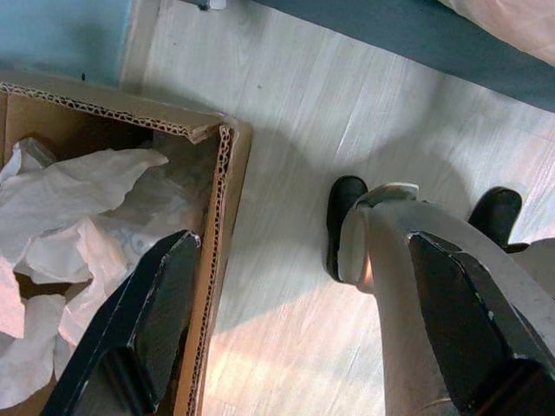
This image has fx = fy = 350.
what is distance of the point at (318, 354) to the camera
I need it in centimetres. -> ~67.7 centimetres
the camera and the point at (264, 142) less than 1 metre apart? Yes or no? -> Yes
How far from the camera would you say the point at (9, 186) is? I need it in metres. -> ~0.269 metres
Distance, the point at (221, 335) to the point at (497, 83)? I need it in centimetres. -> ~62.1 centimetres
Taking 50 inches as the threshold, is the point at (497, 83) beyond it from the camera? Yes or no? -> No
